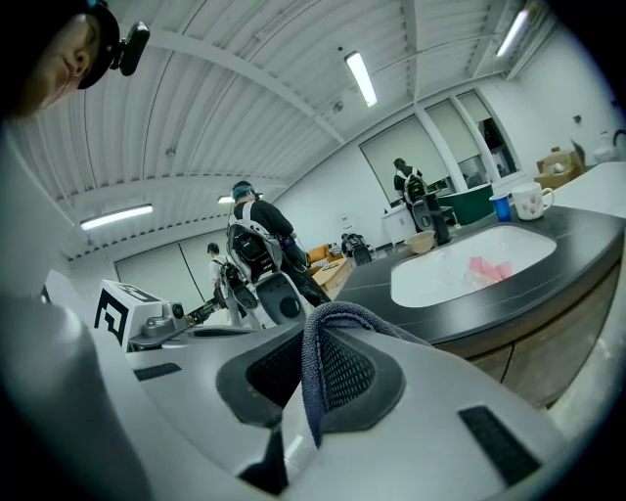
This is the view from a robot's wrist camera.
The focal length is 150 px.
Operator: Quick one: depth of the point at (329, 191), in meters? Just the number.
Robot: 3.81
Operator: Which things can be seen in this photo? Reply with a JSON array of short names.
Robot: ["gripper", "dark cloth", "sink", "pink item", "dark countertop", "blue cup", "white mug", "bowl", "people", "cardboard box", "ceiling lights", "windows"]
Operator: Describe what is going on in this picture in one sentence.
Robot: A gripper holds a dark cloth near a counter with a white sink, while several people wearing harnesses or packs stand around a bright room with a ribbed white ceiling.
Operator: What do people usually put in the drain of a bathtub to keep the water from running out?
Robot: A plug
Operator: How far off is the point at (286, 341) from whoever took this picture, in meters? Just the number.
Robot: 0.08
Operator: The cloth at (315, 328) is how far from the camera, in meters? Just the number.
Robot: 0.09
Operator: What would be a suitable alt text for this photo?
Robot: A fisheye view past a gripper holding a dark cloth beside a sink, with people wearing backpack-like gear in a large white room.
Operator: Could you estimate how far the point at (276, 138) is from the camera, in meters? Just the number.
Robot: 2.30
